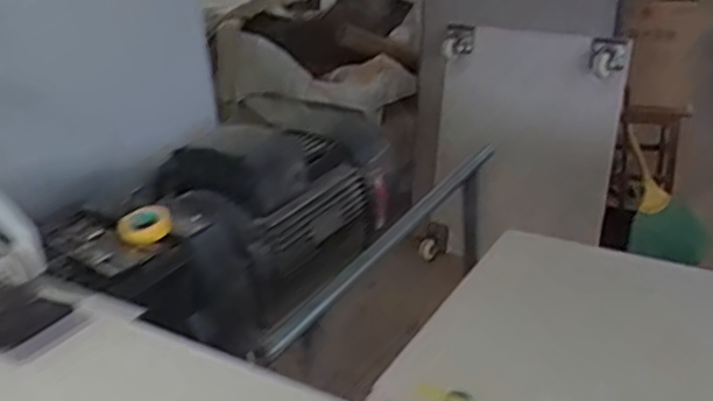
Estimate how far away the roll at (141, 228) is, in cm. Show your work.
Edges: (116, 226), (172, 226)
True span ≈ 7.0 cm
Span in the image = 172 − 116 = 56 px
Focal length ≈ 740 px
Distance from the camera = focal length × true span ÷ span in the image = 740 × 7.0 ÷ 56 = 92.5 cm
